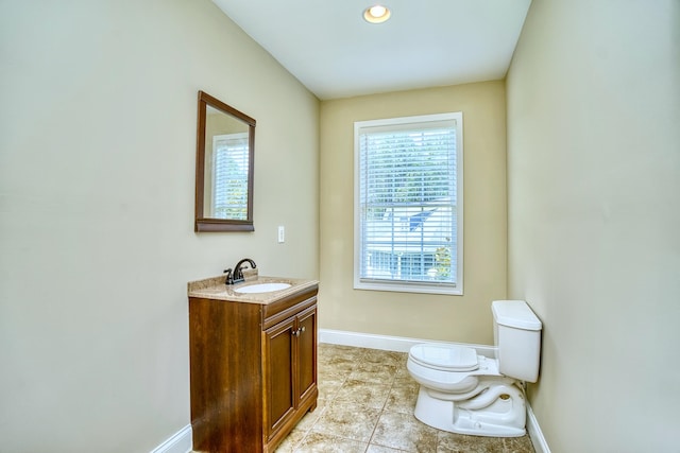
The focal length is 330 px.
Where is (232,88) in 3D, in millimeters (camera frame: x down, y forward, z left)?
(-889, 2135, 694)

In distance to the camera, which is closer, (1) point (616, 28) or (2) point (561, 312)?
(1) point (616, 28)

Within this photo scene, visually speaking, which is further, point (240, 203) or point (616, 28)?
point (240, 203)

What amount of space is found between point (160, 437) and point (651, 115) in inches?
88.7

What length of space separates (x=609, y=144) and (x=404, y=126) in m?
2.30

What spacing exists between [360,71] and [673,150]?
2.45 m

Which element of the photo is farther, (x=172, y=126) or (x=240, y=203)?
(x=240, y=203)

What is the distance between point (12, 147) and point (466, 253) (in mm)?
3022

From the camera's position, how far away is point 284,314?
1.77 m

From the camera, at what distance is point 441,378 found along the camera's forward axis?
1989 millimetres

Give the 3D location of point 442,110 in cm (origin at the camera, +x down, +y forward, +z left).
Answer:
(-109, 311, -96)

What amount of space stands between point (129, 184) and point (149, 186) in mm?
105

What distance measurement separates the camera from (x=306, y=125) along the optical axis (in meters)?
3.19

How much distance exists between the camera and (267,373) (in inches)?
63.9

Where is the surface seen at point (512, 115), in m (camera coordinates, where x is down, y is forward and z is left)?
(-0.88, 2.61, -1.36)

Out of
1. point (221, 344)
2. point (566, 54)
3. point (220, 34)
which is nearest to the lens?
point (566, 54)

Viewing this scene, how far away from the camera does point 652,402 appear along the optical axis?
839mm

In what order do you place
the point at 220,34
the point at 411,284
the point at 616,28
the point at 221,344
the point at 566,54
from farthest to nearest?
the point at 411,284, the point at 220,34, the point at 221,344, the point at 566,54, the point at 616,28

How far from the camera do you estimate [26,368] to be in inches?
43.9

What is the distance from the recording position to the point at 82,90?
1.28 metres

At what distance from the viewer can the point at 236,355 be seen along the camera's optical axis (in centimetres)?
164

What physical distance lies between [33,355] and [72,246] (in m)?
0.39

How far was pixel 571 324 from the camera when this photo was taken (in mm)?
1363
